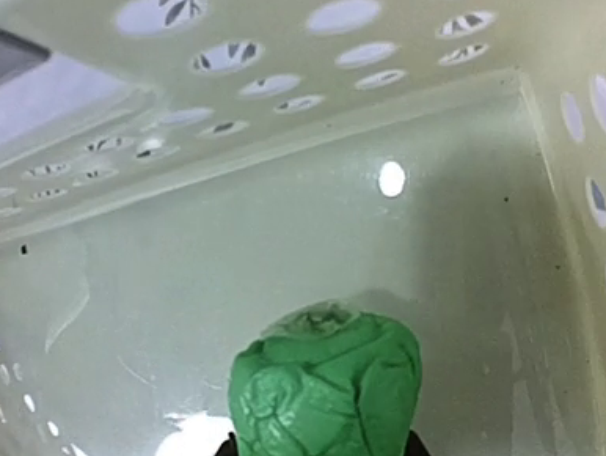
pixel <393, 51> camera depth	7 cm
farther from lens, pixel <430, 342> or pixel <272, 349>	pixel <430, 342>
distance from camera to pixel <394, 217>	11 cm
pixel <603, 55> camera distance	6 cm
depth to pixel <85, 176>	10 cm
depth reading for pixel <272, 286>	12 cm
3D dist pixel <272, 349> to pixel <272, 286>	4 cm
